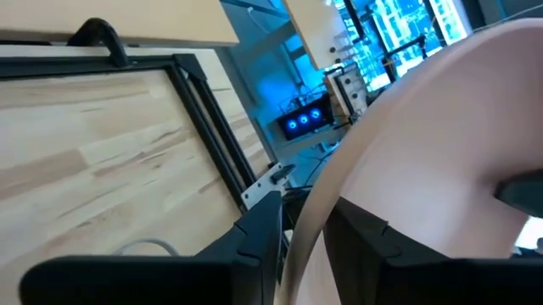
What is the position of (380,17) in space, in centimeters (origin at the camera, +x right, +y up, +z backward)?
(135.9, 176.3, -348.2)

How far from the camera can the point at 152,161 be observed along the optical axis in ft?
1.414

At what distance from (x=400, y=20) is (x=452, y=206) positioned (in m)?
3.933

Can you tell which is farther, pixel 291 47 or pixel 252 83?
pixel 291 47

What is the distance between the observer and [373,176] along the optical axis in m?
0.123

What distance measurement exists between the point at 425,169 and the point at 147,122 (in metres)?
0.424

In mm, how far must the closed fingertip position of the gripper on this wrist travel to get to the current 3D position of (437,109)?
73

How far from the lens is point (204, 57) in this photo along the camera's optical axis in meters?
0.627

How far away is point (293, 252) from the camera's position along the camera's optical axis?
0.087m

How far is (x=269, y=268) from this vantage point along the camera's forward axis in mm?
72

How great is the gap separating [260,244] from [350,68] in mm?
2347

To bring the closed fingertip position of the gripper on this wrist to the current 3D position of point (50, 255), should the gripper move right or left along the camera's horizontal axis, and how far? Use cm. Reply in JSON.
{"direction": "left", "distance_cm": 25.2}

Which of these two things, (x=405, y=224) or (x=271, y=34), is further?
(x=271, y=34)

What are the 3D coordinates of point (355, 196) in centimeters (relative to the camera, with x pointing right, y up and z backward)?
(3.6, -1.9, -12.2)

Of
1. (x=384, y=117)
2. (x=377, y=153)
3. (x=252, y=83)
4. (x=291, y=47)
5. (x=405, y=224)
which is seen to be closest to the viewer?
(x=384, y=117)

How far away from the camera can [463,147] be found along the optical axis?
14.4 cm

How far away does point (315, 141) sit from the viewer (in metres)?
2.214

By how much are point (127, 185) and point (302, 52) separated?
3.056m

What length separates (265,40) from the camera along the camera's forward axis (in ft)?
6.837

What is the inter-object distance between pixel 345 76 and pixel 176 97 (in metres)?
1.775

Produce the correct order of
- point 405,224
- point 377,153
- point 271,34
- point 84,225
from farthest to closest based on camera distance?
point 271,34
point 84,225
point 405,224
point 377,153

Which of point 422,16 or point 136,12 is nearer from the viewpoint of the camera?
point 136,12

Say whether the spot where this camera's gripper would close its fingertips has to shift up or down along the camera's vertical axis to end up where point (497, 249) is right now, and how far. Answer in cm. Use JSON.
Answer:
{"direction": "down", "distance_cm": 4.2}

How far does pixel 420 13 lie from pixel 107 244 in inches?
156.66

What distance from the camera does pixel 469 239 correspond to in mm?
170

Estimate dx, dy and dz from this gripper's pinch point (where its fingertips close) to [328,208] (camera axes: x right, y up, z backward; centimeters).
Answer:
(0.7, 0.3, 2.6)

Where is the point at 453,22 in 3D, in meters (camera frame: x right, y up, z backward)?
(2.124, 1.573, -3.216)
